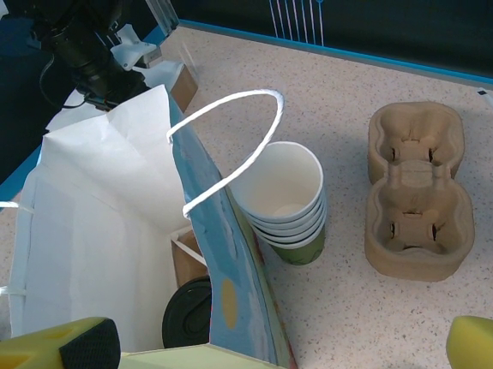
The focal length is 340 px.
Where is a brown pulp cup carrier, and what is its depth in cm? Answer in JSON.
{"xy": [419, 200], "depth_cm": 38.1}
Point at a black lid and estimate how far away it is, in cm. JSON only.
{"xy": [186, 312], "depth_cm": 30.7}
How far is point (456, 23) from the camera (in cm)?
51.2
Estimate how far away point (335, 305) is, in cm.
42.1
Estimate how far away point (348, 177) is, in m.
0.505
